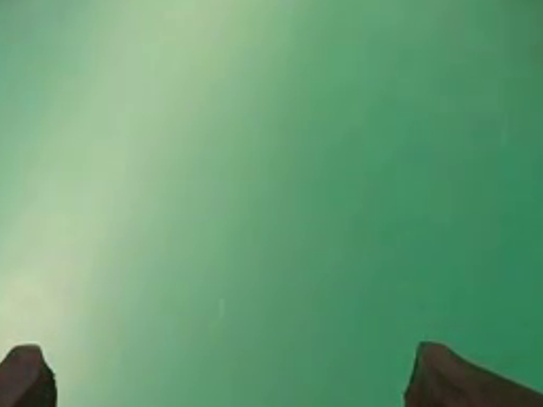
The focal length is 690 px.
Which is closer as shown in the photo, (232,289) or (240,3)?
(232,289)

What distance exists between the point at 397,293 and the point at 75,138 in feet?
0.639

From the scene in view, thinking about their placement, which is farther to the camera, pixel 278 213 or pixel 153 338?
pixel 278 213

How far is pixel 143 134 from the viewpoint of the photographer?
38.0cm

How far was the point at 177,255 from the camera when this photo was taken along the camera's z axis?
1.184ft

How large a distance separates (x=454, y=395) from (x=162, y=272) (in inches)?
10.87

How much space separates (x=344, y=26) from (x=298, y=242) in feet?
0.467

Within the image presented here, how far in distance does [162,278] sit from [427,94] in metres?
0.196

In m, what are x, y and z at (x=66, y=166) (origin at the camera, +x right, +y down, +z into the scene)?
(-0.111, -0.020, 0.363)

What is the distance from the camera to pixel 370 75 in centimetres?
42.8

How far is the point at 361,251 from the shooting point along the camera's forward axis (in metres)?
0.387

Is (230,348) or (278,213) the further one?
(278,213)

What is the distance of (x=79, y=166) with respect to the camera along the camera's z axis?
14.36 inches

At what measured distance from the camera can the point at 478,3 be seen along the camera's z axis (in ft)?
1.526

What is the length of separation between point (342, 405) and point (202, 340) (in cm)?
7.9

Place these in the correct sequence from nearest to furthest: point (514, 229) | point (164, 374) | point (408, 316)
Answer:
point (164, 374) < point (408, 316) < point (514, 229)

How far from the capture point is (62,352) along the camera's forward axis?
1.078ft

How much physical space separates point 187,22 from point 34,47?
0.297ft

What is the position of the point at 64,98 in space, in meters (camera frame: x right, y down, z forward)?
(-0.116, -0.059, 0.376)

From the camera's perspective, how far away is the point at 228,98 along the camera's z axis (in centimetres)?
40.0

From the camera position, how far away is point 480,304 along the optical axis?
0.393 metres

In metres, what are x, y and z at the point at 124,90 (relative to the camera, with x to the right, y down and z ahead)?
(-0.084, -0.064, 0.387)

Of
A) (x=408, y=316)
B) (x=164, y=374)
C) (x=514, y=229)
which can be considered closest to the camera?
(x=164, y=374)
